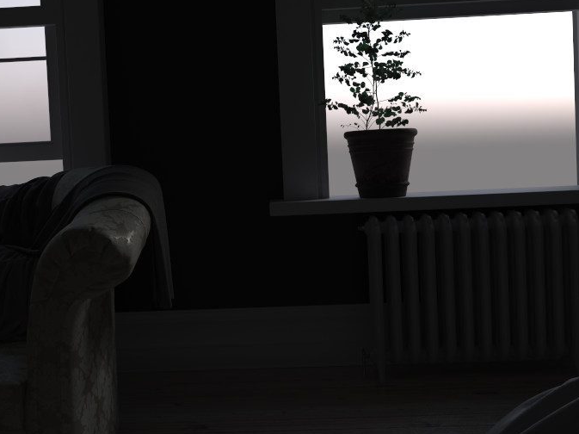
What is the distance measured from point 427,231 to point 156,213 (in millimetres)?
1504

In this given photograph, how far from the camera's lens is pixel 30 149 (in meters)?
4.04

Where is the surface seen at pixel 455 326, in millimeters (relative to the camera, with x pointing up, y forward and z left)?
(-537, 3833, -812)

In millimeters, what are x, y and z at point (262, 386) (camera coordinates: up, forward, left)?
(-845, 3847, 136)

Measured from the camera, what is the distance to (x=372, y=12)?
12.1 ft

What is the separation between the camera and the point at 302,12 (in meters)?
3.93

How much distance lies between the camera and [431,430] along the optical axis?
3176 mm

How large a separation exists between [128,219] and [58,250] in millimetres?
279

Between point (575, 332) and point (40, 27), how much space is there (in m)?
3.17

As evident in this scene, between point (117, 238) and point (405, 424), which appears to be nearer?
point (117, 238)

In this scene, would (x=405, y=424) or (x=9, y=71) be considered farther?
(x=9, y=71)

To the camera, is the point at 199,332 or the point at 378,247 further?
the point at 199,332

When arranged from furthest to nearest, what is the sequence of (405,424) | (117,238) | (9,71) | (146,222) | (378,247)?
(9,71) → (378,247) → (405,424) → (146,222) → (117,238)

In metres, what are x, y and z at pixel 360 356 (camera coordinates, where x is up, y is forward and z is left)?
(-0.75, 4.17, -0.38)

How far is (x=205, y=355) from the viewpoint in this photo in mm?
4162

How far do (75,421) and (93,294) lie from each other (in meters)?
0.43

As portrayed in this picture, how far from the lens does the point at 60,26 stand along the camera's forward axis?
3.95 m

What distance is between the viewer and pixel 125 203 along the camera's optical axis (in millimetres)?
2734

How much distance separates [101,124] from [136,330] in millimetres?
1137

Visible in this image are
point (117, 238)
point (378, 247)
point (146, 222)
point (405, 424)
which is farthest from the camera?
point (378, 247)

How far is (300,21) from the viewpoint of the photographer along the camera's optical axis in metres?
3.94

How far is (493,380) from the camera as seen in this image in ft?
12.6

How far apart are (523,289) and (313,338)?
3.66 ft
